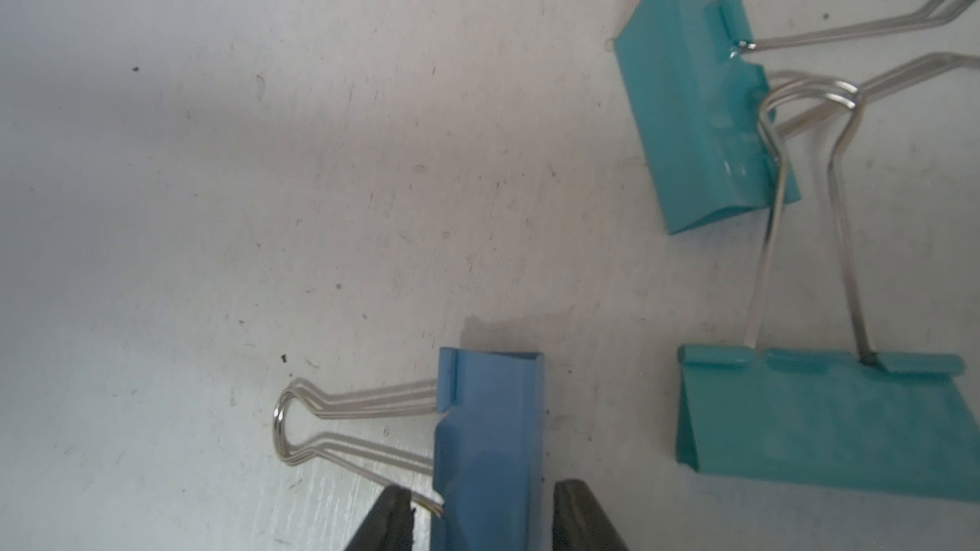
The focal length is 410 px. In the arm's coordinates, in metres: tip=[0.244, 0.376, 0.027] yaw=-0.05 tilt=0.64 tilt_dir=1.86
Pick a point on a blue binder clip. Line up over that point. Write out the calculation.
Blue binder clip: at (485, 524)
Where the gripper would land: (473, 499)
Offset right in the picture ~ 0.004 m
Offset up in the picture ~ -0.003 m
Picture right, in the arm's axes = (cos(yaw), sin(yaw)) = (cos(-0.05), sin(-0.05)) = (0.999, -0.050)
Picture up, in the arm's axes = (-sin(yaw), cos(yaw)) = (0.050, 0.999)
Move = offset right * picture right + offset up * picture up = 0.004 * (0.999, -0.050) + (-0.003) * (0.050, 0.999) = (0.004, -0.003) m
New position = tip + move = (0.244, 0.376) + (0.004, -0.003) = (0.248, 0.373) m
Distance to move = sqrt(0.004**2 + (-0.003)**2) = 0.005 m
Lined up to begin with (within 0.02 m)? 0.005 < 0.02, so yes
